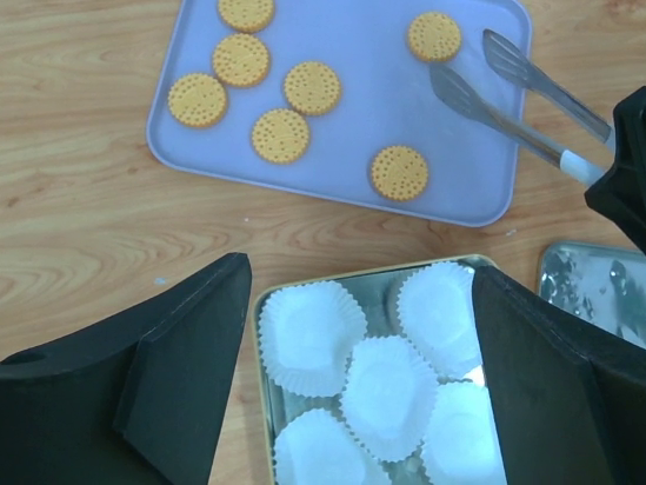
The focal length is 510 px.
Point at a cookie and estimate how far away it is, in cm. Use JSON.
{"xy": [313, 87], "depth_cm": 43.2}
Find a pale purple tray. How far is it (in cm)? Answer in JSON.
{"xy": [351, 1], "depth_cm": 46.0}
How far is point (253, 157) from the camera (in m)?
0.425
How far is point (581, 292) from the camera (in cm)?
42.7
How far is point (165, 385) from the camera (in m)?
0.089
